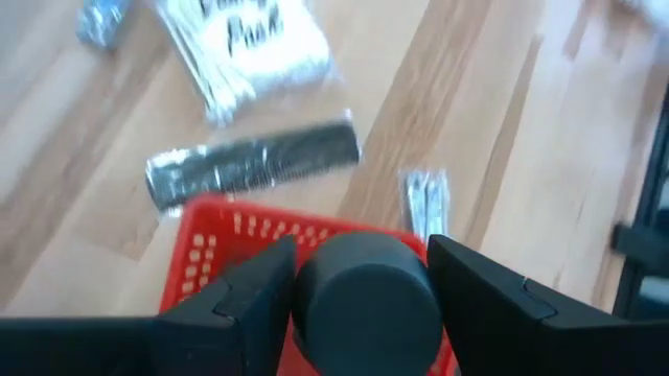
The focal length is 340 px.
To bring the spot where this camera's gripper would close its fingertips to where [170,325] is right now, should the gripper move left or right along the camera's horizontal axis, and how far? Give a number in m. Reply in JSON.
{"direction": "left", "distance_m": 0.029}

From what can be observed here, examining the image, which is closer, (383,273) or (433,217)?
(383,273)

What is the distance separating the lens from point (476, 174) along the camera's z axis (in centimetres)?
24.3

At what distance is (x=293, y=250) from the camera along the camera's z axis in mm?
94

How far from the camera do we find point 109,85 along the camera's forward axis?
0.19 metres

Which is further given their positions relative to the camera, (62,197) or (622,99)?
(622,99)

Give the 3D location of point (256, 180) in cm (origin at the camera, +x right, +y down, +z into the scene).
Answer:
(-4.9, -0.7, 20.5)

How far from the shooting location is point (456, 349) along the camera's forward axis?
87 mm

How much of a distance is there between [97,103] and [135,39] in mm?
45

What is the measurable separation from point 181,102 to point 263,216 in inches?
3.98

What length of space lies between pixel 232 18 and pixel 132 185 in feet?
0.36

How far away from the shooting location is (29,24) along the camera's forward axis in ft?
0.61

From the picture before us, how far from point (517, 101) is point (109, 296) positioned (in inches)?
11.90

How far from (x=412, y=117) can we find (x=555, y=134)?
0.12m

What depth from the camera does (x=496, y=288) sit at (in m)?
0.07

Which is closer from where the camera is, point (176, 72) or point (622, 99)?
point (176, 72)

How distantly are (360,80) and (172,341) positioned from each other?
8.53 inches

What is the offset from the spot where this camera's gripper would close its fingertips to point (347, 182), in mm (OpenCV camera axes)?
(-3, -25, 110)

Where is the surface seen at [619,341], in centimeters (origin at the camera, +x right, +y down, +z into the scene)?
(3.6, 1.9, 4.3)

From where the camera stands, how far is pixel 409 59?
24.2 centimetres

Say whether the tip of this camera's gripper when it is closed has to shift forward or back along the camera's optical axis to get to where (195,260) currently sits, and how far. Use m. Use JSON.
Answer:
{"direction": "forward", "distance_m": 0.039}

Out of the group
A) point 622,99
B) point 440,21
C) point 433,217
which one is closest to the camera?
point 433,217

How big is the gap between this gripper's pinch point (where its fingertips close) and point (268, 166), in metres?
0.12

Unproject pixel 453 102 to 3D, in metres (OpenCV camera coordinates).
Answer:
(0.085, -0.065, 0.247)

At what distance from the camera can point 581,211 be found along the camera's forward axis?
26.2 cm

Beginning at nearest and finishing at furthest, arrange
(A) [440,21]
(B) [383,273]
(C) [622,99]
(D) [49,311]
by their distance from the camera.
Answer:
(B) [383,273] → (D) [49,311] → (A) [440,21] → (C) [622,99]

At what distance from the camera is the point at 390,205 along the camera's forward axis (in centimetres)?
22.5
